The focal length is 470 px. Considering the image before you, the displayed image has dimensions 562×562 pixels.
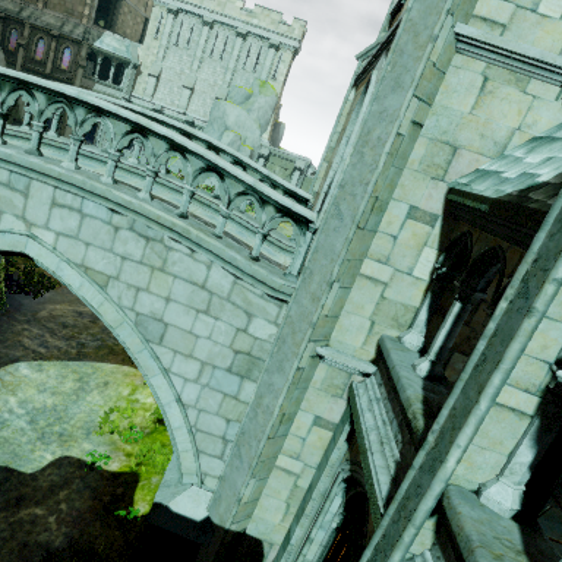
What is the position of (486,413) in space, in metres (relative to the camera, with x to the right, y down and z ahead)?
(1.58, 1.03, 3.89)

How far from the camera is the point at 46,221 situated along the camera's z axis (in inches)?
292

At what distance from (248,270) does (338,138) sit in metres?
7.33

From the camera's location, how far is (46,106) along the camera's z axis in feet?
23.3

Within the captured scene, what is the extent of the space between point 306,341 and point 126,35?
5022 cm

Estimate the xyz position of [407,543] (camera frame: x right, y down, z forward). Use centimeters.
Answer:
(106, 226, 423)

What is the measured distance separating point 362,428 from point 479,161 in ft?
12.9

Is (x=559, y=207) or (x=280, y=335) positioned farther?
(x=280, y=335)

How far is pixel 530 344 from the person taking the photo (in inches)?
149

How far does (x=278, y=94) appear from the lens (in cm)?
4254

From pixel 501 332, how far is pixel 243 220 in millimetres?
7045

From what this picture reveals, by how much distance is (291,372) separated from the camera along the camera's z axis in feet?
23.4

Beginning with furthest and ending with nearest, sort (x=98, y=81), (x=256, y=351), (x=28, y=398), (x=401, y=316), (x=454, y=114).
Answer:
(x=98, y=81)
(x=28, y=398)
(x=256, y=351)
(x=401, y=316)
(x=454, y=114)

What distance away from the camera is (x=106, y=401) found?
12.6 meters

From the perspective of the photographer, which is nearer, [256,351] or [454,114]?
[454,114]

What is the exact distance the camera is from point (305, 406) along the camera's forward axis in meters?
7.83

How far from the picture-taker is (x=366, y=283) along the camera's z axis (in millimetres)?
7222

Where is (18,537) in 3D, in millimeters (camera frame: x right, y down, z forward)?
(-5088, 4962, 8644)

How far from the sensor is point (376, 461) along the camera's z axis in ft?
18.6

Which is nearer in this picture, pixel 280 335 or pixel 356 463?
pixel 356 463

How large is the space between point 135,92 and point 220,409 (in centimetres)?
4172

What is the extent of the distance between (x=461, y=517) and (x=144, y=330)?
18.4 ft

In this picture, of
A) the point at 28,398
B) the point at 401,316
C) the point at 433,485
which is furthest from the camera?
the point at 28,398
